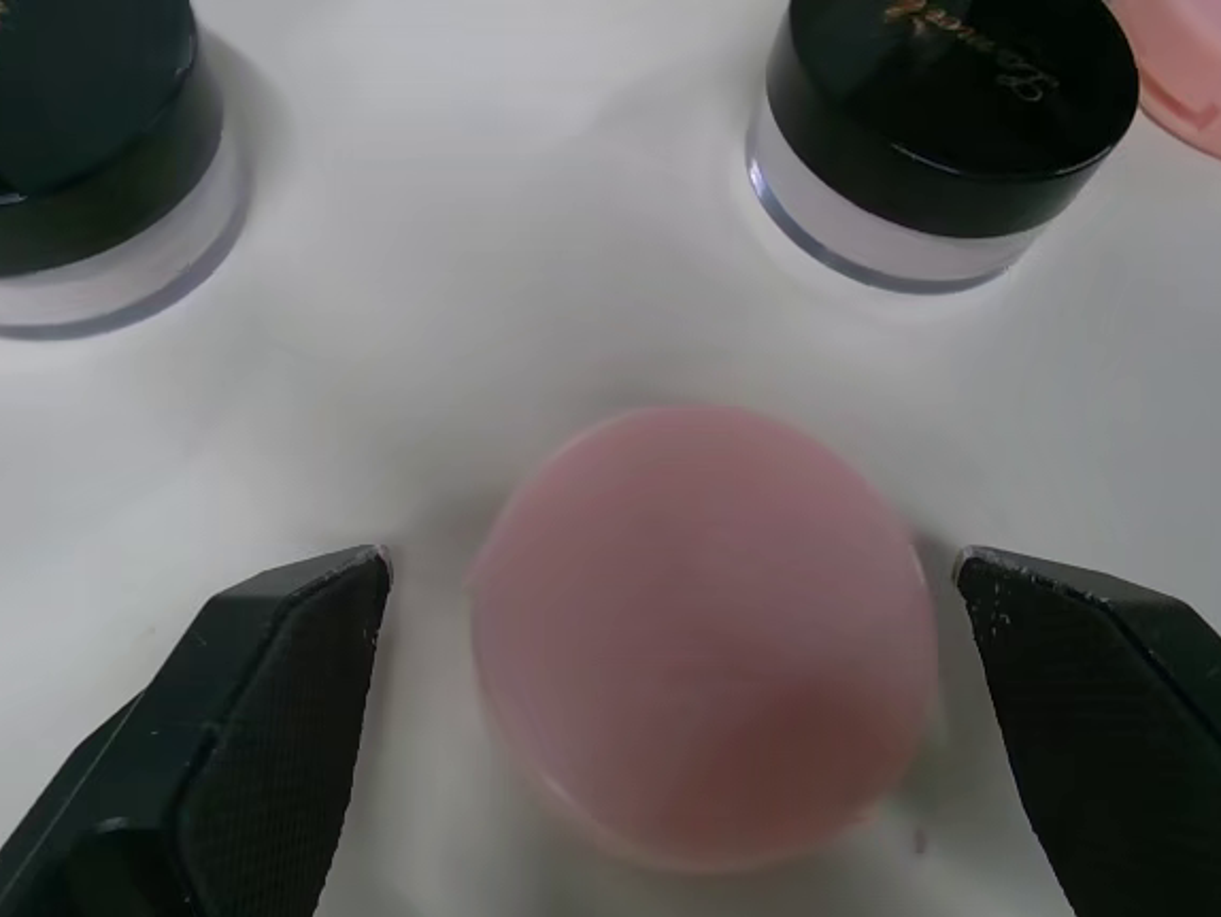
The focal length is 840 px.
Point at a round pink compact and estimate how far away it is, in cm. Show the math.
Position in the image: (709, 658)
Edges: (545, 469), (866, 809)
Apparent size = sqrt((866 - 545)^2 + (809 - 469)^2) = 468 px
True size: about 4.9 cm
Depth = focal length * true size / apparent size = 840 * 4.9 / 468 = 8.8 cm
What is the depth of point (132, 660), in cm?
10.3
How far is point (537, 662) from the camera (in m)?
0.082
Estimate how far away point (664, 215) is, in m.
0.135
